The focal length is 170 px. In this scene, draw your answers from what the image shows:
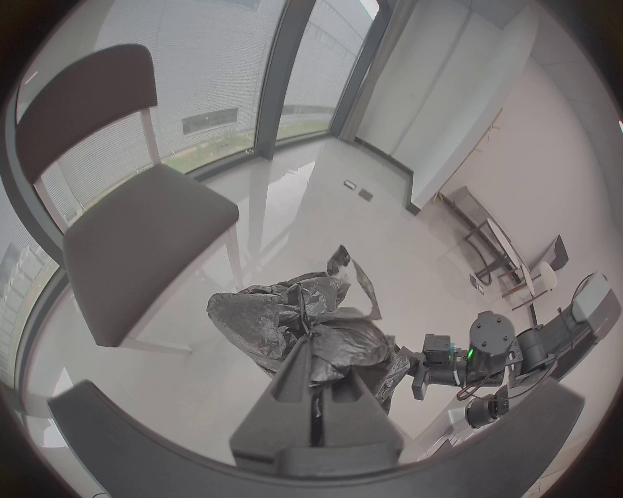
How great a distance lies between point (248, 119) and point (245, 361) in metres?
1.48

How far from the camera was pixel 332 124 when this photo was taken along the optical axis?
2080mm

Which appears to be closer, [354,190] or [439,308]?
[439,308]

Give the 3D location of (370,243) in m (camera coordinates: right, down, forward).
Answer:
(0.397, -0.045, 1.076)

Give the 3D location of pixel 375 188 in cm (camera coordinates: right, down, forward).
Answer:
(65.1, -62.2, 157.4)

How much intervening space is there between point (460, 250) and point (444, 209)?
0.84m

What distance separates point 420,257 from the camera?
116.8cm

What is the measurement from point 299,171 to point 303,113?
77.3cm

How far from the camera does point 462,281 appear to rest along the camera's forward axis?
120.2cm

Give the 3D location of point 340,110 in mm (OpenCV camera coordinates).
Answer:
(420, -1943, 1908)

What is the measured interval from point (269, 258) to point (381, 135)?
255.7cm

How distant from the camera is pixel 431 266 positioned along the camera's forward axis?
45.39 inches

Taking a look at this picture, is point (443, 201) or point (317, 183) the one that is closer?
point (317, 183)

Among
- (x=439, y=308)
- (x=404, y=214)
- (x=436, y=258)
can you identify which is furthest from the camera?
(x=404, y=214)

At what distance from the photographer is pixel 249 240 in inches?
32.36

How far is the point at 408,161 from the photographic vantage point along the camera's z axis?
7.143 feet

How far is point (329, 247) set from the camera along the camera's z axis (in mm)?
947

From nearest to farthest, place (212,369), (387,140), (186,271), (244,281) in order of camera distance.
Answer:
(186,271) < (212,369) < (244,281) < (387,140)

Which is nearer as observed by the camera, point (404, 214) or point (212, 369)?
point (212, 369)

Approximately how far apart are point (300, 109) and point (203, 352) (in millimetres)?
1985

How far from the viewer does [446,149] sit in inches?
45.85

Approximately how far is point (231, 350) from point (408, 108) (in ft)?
10.06

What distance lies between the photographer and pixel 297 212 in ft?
3.39
